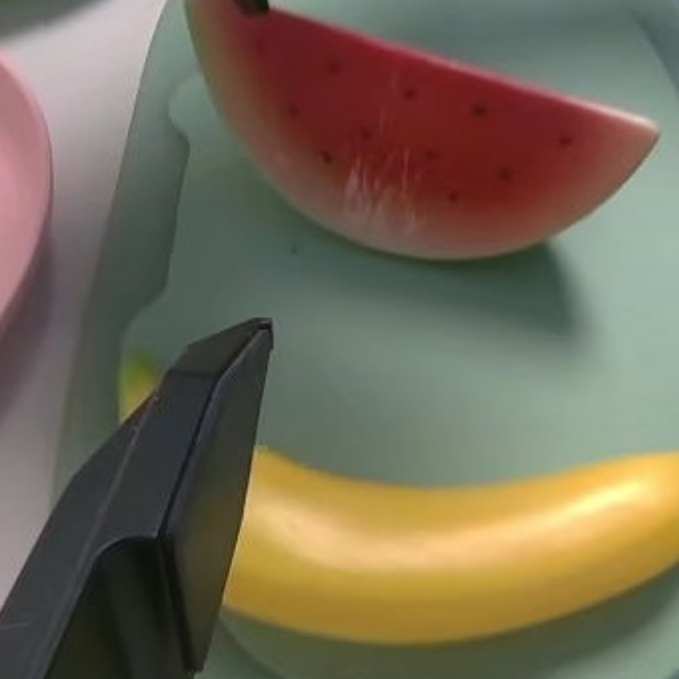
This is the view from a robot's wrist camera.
Discarding the one that sits lower in the picture, which of the watermelon or the banana is kept?
Answer: The watermelon
If a banner gradually covered the image from the top down, which of the banana or the watermelon would be hidden first?
Answer: The watermelon
